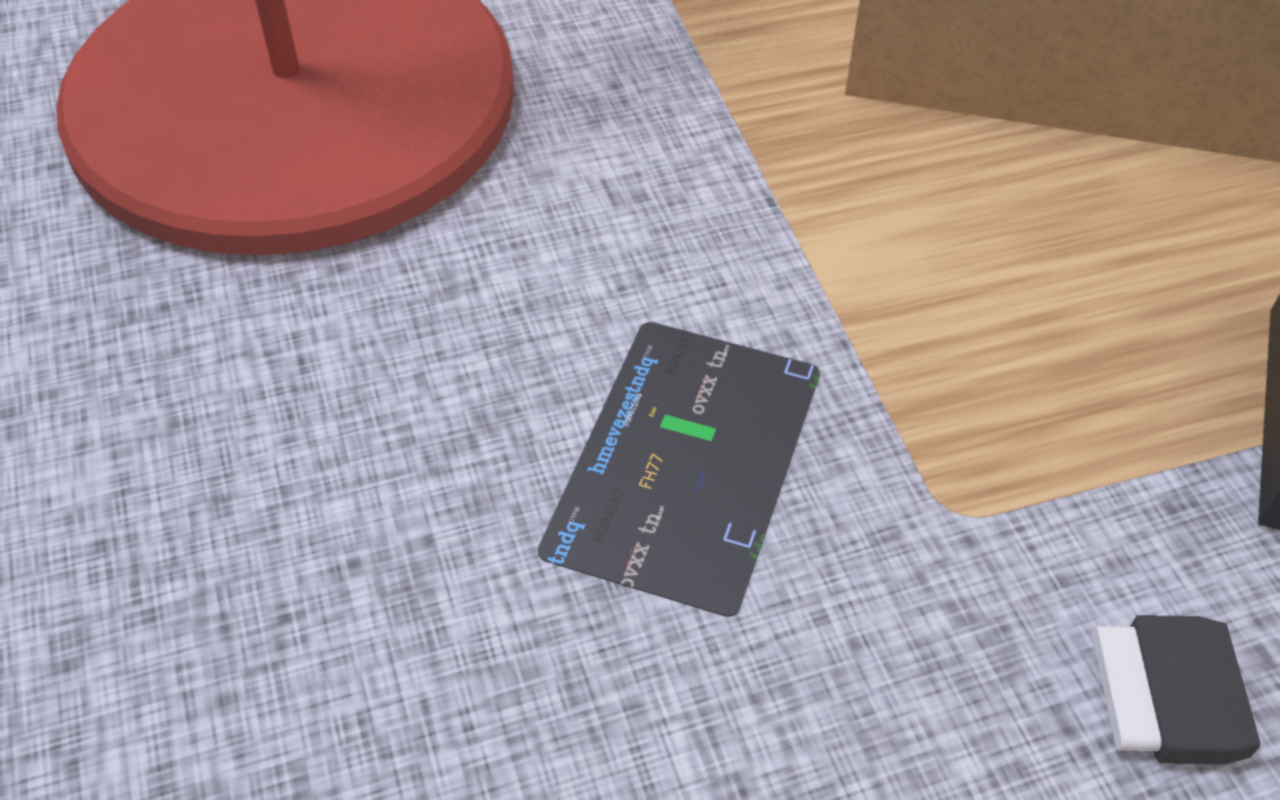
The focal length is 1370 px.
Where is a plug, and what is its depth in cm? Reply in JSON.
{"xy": [1176, 690], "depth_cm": 31.8}
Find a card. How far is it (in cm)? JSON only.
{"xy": [683, 469], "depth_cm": 36.6}
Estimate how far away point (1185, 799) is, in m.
0.311
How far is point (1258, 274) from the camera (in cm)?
41.3
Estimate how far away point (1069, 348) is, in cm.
39.4
